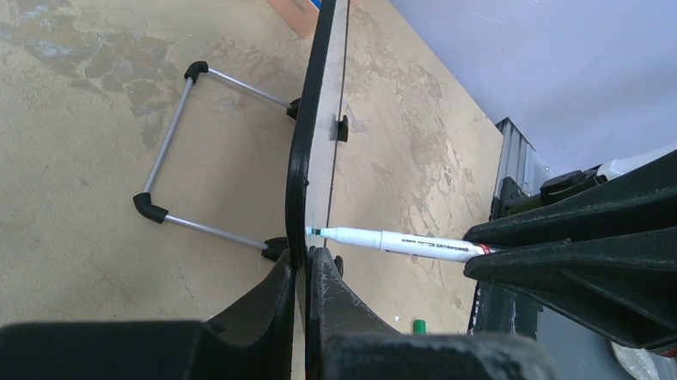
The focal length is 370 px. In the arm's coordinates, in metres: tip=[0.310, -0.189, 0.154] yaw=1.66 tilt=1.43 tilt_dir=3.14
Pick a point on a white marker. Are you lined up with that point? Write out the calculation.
White marker: pixel (455, 250)
Where the gripper would land if lowered vertically: (197, 327)
Offset right in the image ≈ 0.065 m
Offset up in the image ≈ 0.012 m
Image right, in the arm's axes = (cos(yaw), sin(yaw)) = (cos(1.66), sin(1.66)) = (-0.089, 0.996)
Image up, in the arm's axes = (-sin(yaw), cos(yaw)) = (-0.996, -0.089)
Move = offset right × image right + offset up × image up = 0.065 × (-0.089, 0.996) + 0.012 × (-0.996, -0.089) = (-0.018, 0.064) m
Goal = tip + move = (0.310, -0.189) + (-0.018, 0.064) = (0.292, -0.125) m
Length of the move = √((-0.018)² + 0.064²) = 0.066 m
Lined up (within 0.02 m)? 0.066 ≥ 0.02, so no
